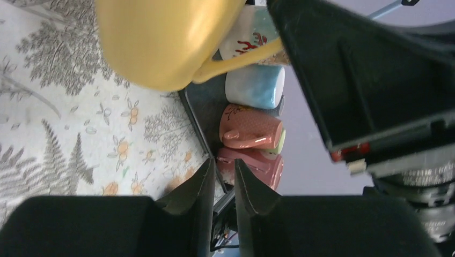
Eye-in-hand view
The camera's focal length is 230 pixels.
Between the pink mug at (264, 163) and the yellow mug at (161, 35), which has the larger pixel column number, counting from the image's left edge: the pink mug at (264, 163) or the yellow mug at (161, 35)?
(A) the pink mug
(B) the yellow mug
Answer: A
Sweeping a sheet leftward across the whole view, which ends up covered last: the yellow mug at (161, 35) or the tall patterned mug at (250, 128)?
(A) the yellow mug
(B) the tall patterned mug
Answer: A
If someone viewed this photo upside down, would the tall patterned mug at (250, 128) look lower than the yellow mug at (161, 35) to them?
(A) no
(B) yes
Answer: A
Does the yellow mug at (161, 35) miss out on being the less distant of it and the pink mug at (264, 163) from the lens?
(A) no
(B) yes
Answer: A
